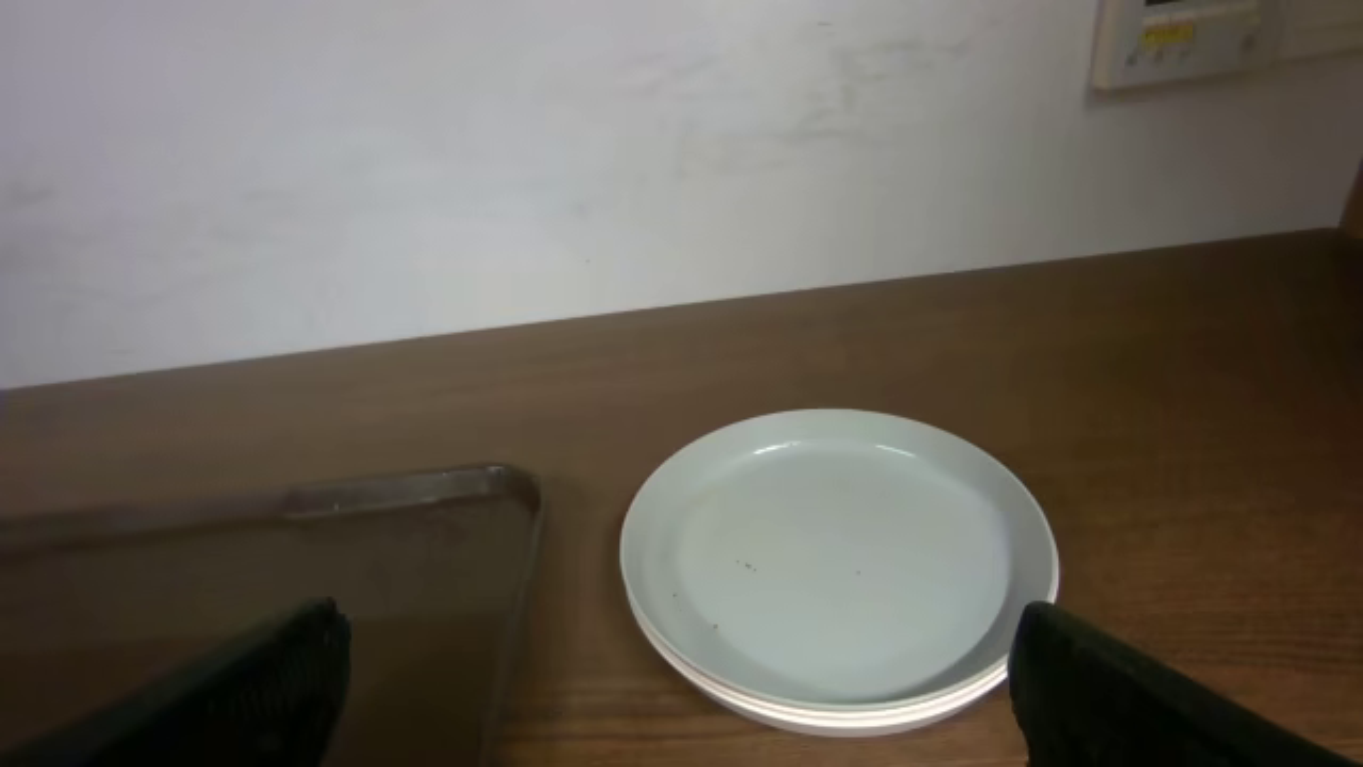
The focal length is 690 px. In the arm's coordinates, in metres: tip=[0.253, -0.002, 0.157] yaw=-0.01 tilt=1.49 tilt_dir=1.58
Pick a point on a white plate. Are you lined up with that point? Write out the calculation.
White plate: pixel (840, 561)
Going straight down, the gripper lands: below the picture
Gap right in the picture ≈ 0.053 m
Gap up in the picture ≈ 0.173 m
Picture right, in the arm's axes = (cos(yaw), sin(yaw)) = (cos(-0.01), sin(-0.01)) = (1.000, -0.010)
Picture up, in the arm's axes = (-sin(yaw), cos(yaw)) = (0.010, 1.000)
Move = gap right × picture right + gap up × picture up = 0.053 × (1.000, -0.010) + 0.173 × (0.010, 1.000) = (0.055, 0.172) m
Goal = tip + move = (0.253, -0.002) + (0.055, 0.172) = (0.308, 0.170) m
Distance to move = √(0.055² + 0.172²) = 0.181 m
Lined up (within 0.02 m)? 0.181 ≥ 0.02, so no
